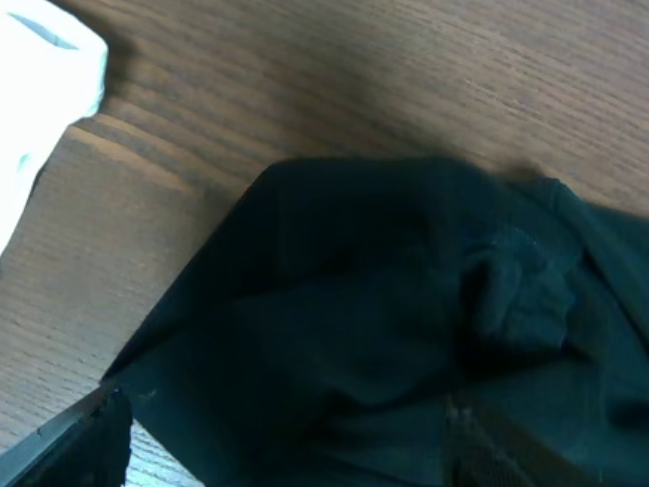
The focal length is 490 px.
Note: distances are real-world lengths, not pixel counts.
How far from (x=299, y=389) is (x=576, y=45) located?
0.237 m

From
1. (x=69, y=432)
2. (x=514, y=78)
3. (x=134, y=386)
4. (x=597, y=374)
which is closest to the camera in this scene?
(x=69, y=432)

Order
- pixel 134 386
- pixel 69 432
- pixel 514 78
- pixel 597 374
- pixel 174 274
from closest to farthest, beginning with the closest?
1. pixel 69 432
2. pixel 134 386
3. pixel 174 274
4. pixel 597 374
5. pixel 514 78

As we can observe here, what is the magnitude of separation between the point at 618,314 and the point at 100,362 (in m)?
0.237

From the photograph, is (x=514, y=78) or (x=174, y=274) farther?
(x=514, y=78)

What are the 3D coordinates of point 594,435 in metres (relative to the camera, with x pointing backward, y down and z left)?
(-0.226, 0.085, -0.119)

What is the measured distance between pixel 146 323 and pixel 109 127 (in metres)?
0.092

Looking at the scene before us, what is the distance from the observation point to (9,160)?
7.59 inches

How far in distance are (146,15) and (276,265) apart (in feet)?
0.454

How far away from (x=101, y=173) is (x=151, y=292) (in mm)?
59

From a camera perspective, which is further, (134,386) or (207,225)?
(207,225)

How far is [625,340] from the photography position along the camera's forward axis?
0.239 metres

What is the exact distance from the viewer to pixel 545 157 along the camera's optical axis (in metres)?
0.259

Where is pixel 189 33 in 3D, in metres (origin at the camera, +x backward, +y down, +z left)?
(-0.230, -0.103, 0.066)

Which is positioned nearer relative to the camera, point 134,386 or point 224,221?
point 134,386

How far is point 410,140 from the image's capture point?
0.802ft

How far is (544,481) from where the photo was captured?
2.51 inches

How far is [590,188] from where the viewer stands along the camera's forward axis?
0.262m

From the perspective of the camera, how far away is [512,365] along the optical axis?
22.6 cm

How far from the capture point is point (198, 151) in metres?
0.221

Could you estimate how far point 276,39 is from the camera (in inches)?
9.39

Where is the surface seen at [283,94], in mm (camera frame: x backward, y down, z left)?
(-235, -73, 20)

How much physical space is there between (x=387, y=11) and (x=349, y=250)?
0.432ft
